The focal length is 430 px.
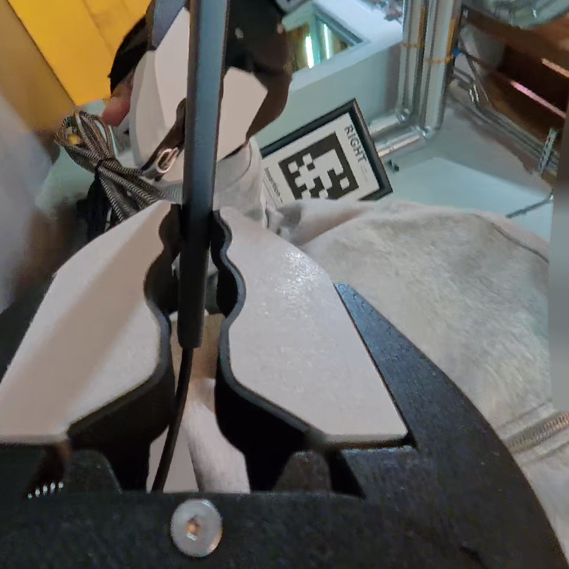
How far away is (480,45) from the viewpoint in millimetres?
3242

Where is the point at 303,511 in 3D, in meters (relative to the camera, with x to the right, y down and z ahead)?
(0.001, 0.027, 0.056)

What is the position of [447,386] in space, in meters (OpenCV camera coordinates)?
(0.026, 0.016, 0.080)

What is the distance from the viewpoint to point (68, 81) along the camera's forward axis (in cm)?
32.0

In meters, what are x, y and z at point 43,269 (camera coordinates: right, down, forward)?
(-0.106, -0.007, 0.171)

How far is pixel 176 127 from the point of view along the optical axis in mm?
188

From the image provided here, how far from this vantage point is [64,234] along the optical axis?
211mm

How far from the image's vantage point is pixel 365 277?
0.413 metres

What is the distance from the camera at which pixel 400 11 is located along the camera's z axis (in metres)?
3.300

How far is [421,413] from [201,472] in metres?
0.262

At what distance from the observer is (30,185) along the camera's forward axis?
7.46 inches

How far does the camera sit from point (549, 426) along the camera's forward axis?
1.146 ft

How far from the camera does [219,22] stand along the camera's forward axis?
9.4 centimetres
